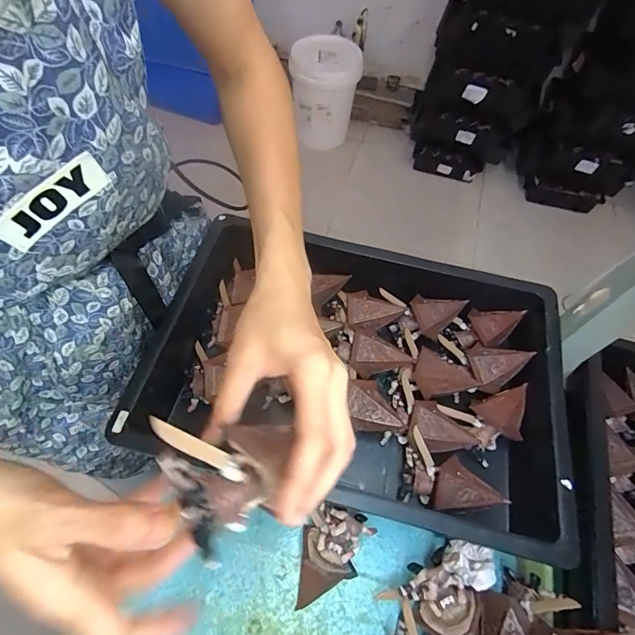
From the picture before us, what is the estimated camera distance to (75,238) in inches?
10.29

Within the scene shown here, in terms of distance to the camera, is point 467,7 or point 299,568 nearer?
point 299,568

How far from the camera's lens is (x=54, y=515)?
171 mm

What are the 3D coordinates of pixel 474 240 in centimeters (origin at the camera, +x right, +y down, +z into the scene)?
(68.2, -33.5, 174.7)

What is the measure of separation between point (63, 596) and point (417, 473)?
34.2cm

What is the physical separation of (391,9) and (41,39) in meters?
1.80

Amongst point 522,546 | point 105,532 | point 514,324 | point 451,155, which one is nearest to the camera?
point 105,532

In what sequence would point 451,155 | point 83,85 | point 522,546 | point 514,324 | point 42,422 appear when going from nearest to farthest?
1. point 83,85
2. point 522,546
3. point 42,422
4. point 514,324
5. point 451,155

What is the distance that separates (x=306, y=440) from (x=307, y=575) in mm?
286

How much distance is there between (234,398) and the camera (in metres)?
0.25

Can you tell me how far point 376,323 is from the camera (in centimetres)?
51.9

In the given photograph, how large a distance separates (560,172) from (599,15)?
1.596 feet

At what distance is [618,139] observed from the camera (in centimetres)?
141.9

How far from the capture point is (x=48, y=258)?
25.6 centimetres

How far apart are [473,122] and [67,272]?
5.360 ft

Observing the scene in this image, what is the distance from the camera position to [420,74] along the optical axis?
5.466 ft

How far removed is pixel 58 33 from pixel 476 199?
1.81m

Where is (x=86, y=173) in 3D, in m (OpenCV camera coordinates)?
(-0.132, -0.082, 0.229)

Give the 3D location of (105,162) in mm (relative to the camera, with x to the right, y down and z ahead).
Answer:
(-124, -90, 234)

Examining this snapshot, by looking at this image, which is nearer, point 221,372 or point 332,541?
point 332,541

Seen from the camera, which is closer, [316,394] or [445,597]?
[316,394]

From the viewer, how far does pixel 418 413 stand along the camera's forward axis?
0.45 metres

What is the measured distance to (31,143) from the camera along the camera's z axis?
0.19 metres
